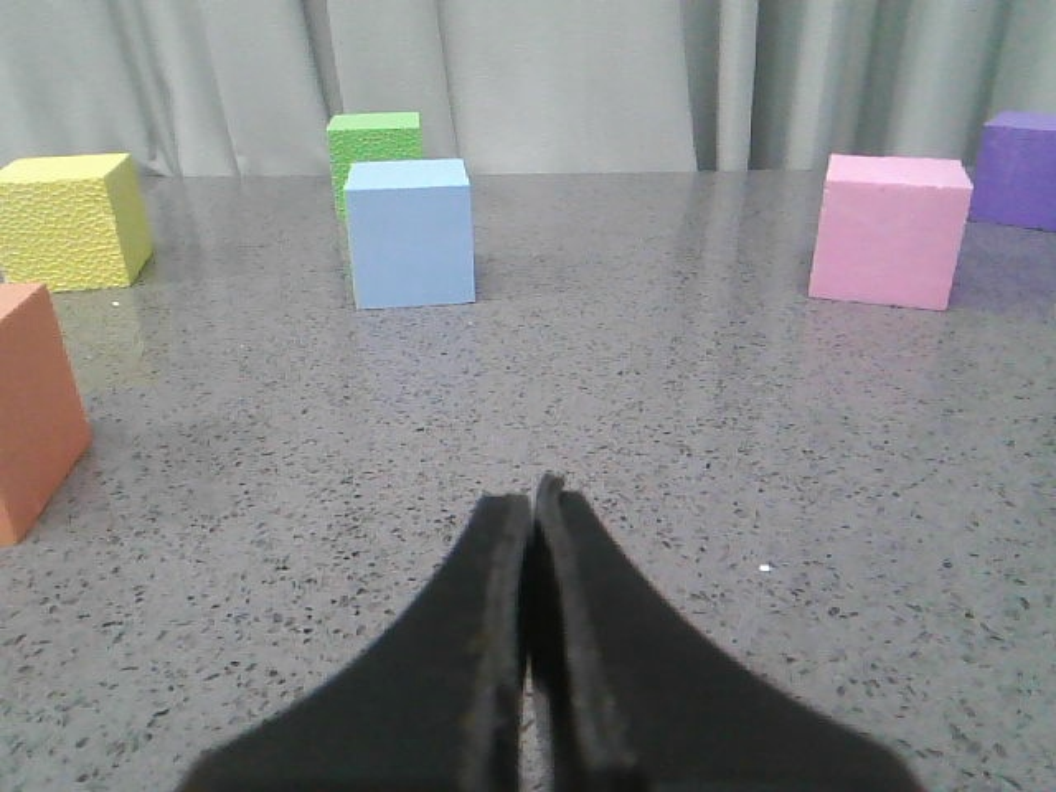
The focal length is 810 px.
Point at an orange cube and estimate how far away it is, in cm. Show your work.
Pixel: (45, 433)
Edge pixels: (45, 287), (45, 505)
Size in pixels = 505 - 287 = 218 px
Physical size ≈ 7.1 cm
Distance from the camera = focal length * physical size / size in pixels = 810 * 7.1 / 218 = 26.4 cm
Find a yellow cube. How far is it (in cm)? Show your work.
Pixel: (75, 231)
Edge pixels: (75, 155), (75, 289)
Size in pixels = 289 - 155 = 134 px
Physical size ≈ 7.7 cm
Distance from the camera = focal length * physical size / size in pixels = 810 * 7.7 / 134 = 46.5 cm
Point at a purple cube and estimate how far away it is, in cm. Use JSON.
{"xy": [1013, 193], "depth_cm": 50.3}
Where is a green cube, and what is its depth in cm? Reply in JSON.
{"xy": [360, 136], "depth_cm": 53.1}
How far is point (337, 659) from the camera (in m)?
0.200
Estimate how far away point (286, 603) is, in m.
0.219
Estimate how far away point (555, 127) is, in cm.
66.4
